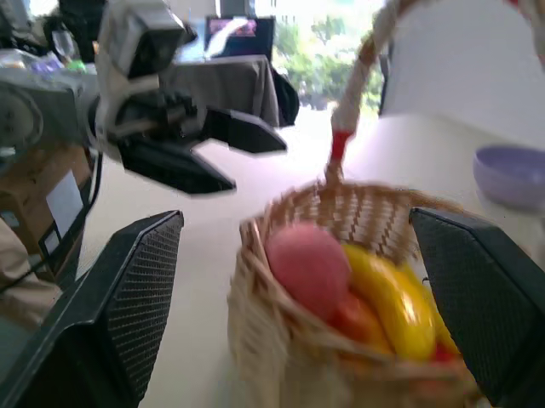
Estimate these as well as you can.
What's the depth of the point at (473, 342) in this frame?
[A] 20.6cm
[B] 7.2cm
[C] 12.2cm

[B]

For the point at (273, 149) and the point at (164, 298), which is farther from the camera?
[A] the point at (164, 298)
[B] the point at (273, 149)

[B]

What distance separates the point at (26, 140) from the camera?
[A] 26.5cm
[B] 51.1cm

[A]

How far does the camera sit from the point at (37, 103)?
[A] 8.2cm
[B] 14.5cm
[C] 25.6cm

[C]

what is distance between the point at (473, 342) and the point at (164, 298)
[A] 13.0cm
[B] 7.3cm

[B]

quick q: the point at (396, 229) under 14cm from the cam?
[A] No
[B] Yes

[A]

